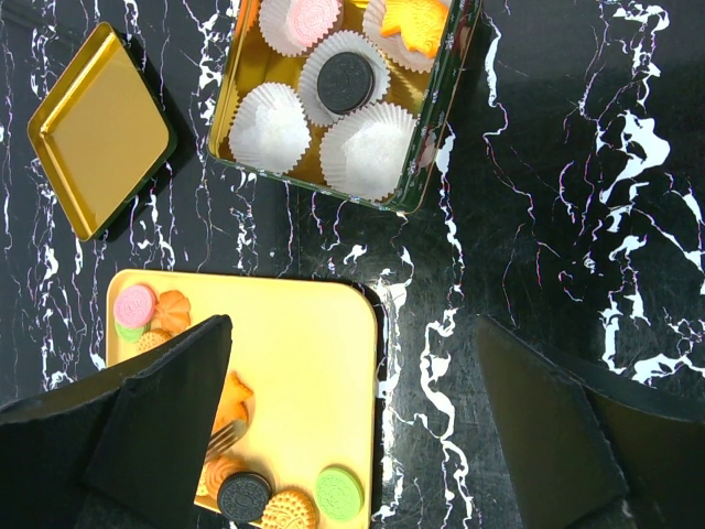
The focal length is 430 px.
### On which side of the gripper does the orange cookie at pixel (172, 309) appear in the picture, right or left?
Left.

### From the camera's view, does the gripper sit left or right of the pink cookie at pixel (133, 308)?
Right.

